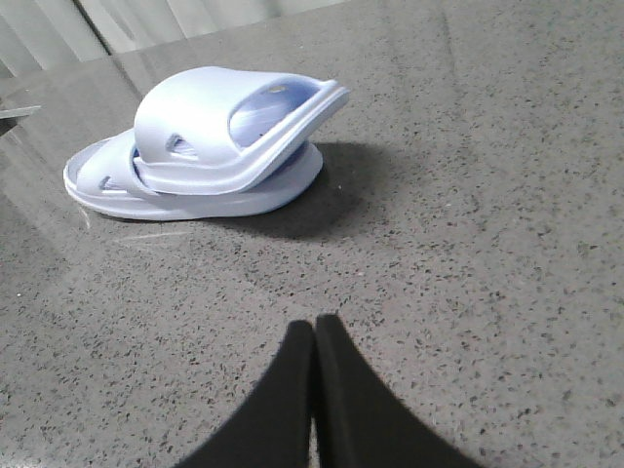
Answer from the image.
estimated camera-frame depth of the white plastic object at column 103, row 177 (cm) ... 37.1
